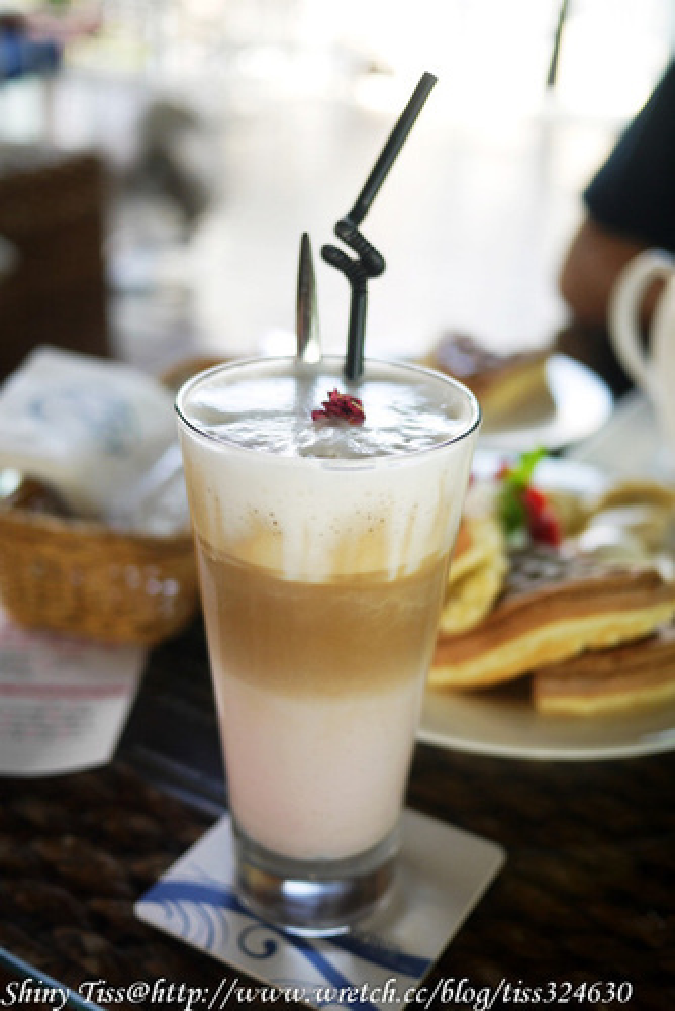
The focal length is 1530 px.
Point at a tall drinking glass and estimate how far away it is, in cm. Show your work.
Pixel: (322, 609)
Endpoints: (314, 933), (330, 358)
Size in pixels = √((330 - 314)² + (933 - 358)²) = 575 px
Real size ≈ 16.3 cm
Depth = focal length · real size / size in pixels = 1530 · 16.3 / 575 = 43.4 cm
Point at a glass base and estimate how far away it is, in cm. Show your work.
Pixel: (314, 886)
Endpoints: (239, 886), (391, 886)
Size in pixels = 391 - 239 = 152 px
Real size ≈ 4.6 cm
Depth = focal length · real size / size in pixels = 1530 · 4.6 / 152 = 46.3 cm
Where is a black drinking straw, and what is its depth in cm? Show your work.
Pixel: (354, 235)
Endpoints: (346, 373), (427, 73)
Size in pixels = √((427 - 346)² + (373 - 73)²) = 311 px
Real size ≈ 8.6 cm
Depth = focal length · real size / size in pixels = 1530 · 8.6 / 311 = 42.3 cm
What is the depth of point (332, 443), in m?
0.412
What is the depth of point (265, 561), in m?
0.420
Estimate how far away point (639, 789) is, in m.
0.524
